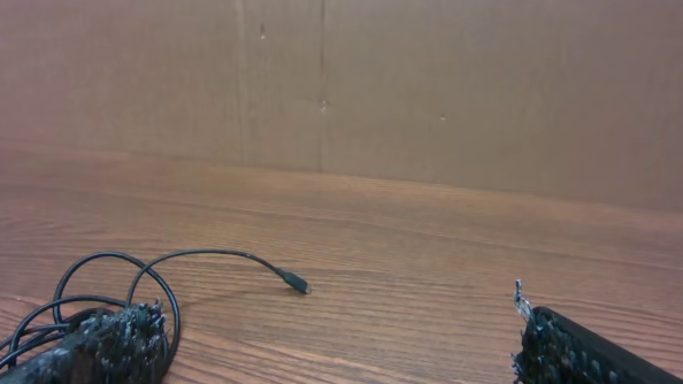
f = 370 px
Depth estimate for the surface at x=53, y=86, please. [centimetres] About 70.7 cm
What's the range from the camera to the surface at x=467, y=304? [centimetres] About 36.6 cm
Which is nearer to us in this shot, the surface at x=144, y=4 or the surface at x=101, y=123? The surface at x=144, y=4
How long would a straight line from the surface at x=53, y=86 to the surface at x=467, y=304 be? [centimetres] About 81.5 cm
